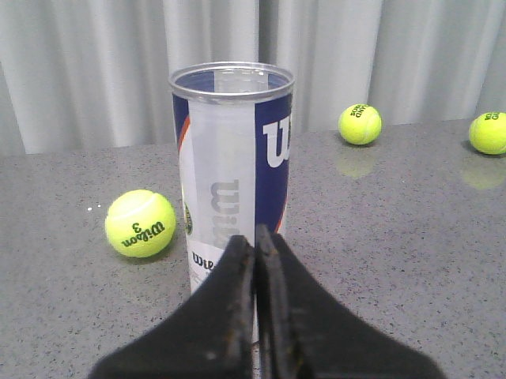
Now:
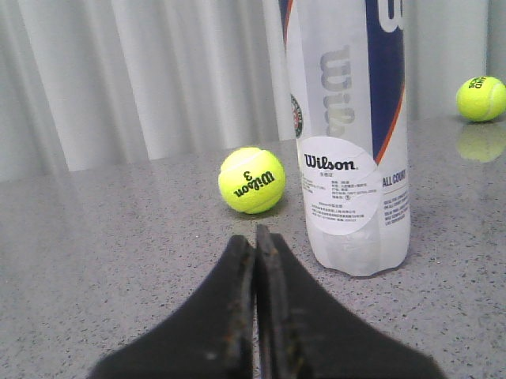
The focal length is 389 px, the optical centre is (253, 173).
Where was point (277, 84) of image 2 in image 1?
hidden
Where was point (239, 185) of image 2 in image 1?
[127, 237]
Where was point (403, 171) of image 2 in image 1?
hidden
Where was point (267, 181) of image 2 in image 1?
[157, 232]
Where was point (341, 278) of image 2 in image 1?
hidden
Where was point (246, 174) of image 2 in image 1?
[135, 225]
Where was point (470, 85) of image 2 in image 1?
[352, 113]
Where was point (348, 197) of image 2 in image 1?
hidden
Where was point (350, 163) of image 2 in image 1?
hidden
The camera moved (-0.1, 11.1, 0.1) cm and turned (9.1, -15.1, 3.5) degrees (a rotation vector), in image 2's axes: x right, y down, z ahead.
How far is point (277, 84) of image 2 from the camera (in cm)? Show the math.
Match in image 1: hidden, so can't triangulate
Depth by eye ≈ 63.3 cm
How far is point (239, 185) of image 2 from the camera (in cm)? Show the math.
Match in image 1: (127, 237)
Lens distortion: small
Without the rotation = (127, 237) rotated by (-9.1, 15.1, -3.5) degrees = (237, 303)
Shift in y = 303 - 185 = 118 px
Pixels from centre = 303 - 173 = 130 px
Depth = (focal length · move down - pixels from centre · move ahead) / shift = (389 · 11.1 - 130 · 0.1) / 118 = (4317.9 - 13) / 118 = 4304.9 / 118 = 36.5 cm
